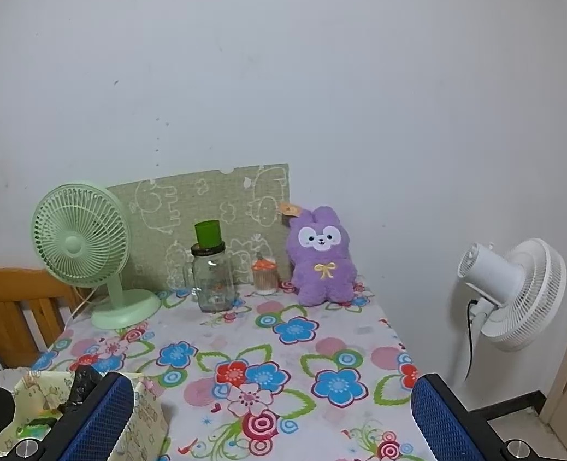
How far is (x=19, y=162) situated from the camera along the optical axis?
2.272ft

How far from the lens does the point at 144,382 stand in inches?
12.83

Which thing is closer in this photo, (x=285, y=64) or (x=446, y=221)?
(x=285, y=64)

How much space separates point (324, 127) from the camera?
0.728m

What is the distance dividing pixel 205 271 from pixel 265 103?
38.6 centimetres

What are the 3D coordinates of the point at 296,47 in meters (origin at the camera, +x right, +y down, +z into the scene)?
(0.033, -0.414, 0.677)

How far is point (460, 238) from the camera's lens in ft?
2.634

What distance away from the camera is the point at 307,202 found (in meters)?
0.770

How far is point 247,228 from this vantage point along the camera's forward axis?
0.780 meters

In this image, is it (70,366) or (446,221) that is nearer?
(70,366)

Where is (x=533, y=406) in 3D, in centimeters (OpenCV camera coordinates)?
(109.7, 69.5, 99.6)

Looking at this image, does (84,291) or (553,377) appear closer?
(84,291)

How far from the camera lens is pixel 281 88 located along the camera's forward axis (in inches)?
27.60

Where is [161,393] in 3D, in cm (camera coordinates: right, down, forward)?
(-18.1, 23.5, 42.9)

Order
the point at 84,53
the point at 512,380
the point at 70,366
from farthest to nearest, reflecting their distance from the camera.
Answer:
the point at 512,380 → the point at 84,53 → the point at 70,366

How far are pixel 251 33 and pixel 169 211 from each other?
45.7cm

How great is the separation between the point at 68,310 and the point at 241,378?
65.2 cm

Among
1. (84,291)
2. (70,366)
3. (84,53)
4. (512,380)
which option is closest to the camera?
(70,366)

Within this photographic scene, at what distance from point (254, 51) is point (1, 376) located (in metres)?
1.014

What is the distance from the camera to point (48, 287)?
75.0 centimetres

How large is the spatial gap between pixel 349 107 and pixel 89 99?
0.609 m

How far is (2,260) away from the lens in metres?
0.750

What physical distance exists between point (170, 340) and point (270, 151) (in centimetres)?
45.0
